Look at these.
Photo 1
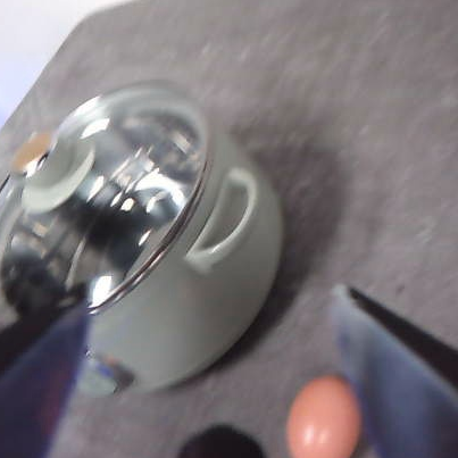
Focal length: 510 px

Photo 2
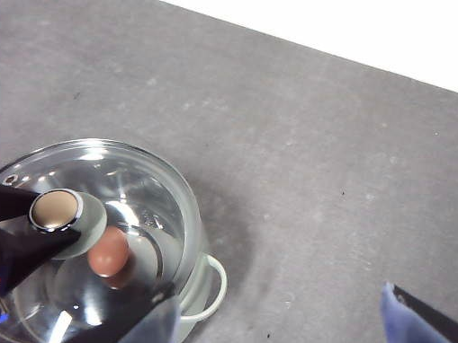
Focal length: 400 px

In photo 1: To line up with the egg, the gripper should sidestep right.
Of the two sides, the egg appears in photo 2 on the left.
